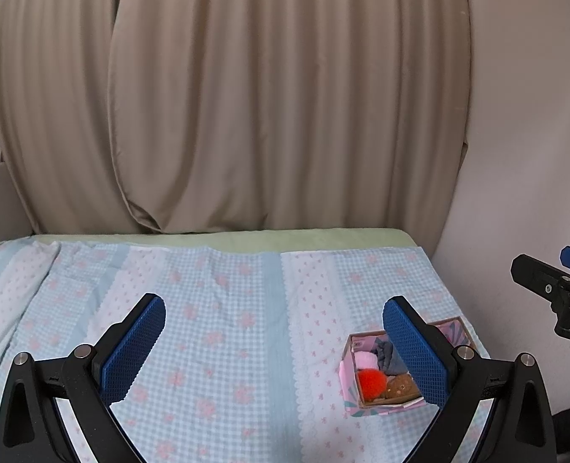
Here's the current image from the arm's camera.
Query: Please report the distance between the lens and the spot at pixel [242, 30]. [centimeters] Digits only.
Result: 63.4
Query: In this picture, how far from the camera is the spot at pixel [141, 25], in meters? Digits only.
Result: 0.563
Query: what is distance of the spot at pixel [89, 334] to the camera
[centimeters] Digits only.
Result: 55.3
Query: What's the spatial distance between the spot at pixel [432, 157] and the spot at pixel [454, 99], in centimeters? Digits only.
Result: 25.5
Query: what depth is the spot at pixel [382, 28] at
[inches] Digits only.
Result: 25.0
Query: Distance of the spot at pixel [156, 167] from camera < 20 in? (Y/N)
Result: N
